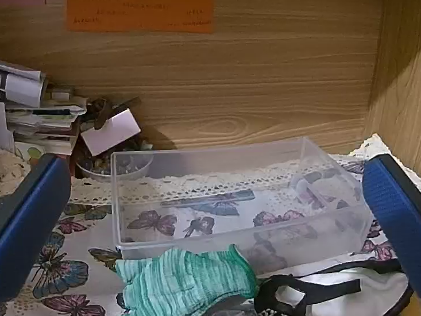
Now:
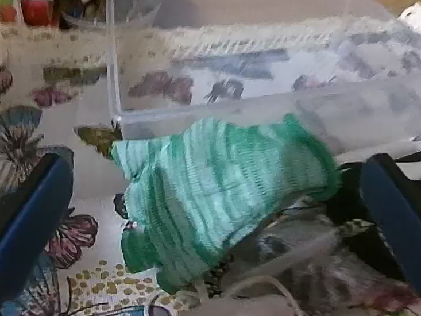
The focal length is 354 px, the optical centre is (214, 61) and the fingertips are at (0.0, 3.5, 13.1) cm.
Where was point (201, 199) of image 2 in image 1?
[169, 295]
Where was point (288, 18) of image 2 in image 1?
[255, 165]
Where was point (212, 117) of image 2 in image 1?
[178, 247]
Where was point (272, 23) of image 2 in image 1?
[242, 170]
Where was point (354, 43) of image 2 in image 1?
[310, 181]
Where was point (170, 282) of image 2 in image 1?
out of view
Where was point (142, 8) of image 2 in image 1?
[137, 163]
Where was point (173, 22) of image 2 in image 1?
[162, 173]
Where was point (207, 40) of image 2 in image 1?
[189, 186]
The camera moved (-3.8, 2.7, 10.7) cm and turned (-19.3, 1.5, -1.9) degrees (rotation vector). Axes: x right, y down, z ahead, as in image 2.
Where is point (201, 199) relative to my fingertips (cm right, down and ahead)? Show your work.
Same point in image 1: (169, 295)
Lens distortion: too large to triangulate
Estimated depth: about 15.8 cm
Right of the camera: about -0.6 cm
Down from the camera: about 6.5 cm
From the fingertips = (right, down, depth) - fingertips = (-0.6, 6.5, 15.8) - (0.0, 3.5, 13.1) = (-0.6, 3.0, 2.7) cm
Between the fingers? no
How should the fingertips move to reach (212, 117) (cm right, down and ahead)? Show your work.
Same point in image 1: (178, 247)
Lens distortion: too large to triangulate
Estimated depth: about 18.7 cm
Right of the camera = (x - centre x) * depth / focal length = (212 - 214) * 18.7 / 354 = -0.1 cm
Down from the camera = (y - centre y) * depth / focal length = (117 - 61) * 18.7 / 354 = 3.0 cm
From the fingertips = (right, down, depth) - fingertips = (-0.1, 3.0, 18.7) - (0.0, 3.5, 13.1) = (-0.1, -0.5, 5.6) cm
Between the fingers? no
